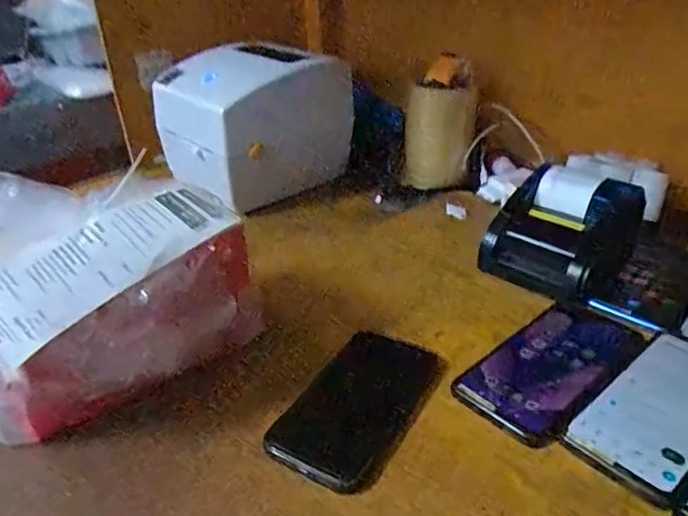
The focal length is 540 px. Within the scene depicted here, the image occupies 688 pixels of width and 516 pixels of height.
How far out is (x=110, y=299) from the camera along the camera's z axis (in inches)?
13.47

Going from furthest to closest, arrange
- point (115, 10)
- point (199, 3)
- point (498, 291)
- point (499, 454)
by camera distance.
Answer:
1. point (199, 3)
2. point (115, 10)
3. point (498, 291)
4. point (499, 454)

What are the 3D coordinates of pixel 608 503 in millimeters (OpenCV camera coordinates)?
(165, 153, 337)

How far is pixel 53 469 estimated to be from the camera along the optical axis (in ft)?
1.304

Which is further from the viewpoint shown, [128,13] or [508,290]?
[128,13]

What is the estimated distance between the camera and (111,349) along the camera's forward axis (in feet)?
1.189

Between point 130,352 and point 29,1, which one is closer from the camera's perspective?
point 130,352

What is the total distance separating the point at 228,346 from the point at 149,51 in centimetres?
50.9

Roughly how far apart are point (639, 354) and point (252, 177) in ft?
1.505

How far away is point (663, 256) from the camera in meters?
0.579

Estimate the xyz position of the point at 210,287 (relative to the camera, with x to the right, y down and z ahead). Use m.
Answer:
(-0.100, 0.022, 0.407)

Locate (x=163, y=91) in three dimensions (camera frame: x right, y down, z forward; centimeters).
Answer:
(-22.0, -20.2, 65.7)

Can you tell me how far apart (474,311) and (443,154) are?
28.4 cm

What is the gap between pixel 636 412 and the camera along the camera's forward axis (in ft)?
1.271

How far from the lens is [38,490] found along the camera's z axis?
0.398 metres

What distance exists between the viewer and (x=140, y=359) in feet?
1.268

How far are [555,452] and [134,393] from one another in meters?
0.303

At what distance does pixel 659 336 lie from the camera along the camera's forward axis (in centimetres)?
46.2

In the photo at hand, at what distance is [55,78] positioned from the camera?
1.374 metres

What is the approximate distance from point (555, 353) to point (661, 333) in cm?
10.2

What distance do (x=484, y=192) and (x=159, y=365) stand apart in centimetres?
47.1

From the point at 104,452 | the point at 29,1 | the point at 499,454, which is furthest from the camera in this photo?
the point at 29,1
